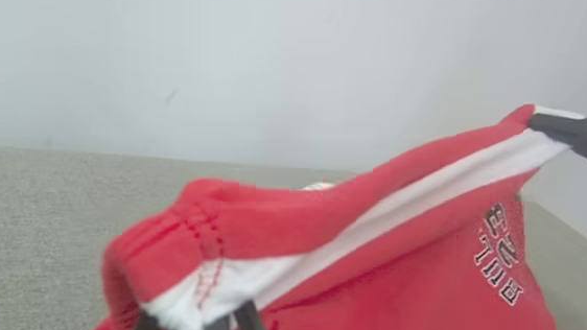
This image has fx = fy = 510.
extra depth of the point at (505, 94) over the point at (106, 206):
524mm.
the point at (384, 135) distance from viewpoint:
763mm.
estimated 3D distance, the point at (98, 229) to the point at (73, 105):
262mm.
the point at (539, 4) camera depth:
784mm.
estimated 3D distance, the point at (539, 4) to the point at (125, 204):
664mm.
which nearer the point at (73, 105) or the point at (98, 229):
The point at (98, 229).
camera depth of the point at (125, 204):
332mm.
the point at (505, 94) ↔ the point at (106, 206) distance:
686mm.
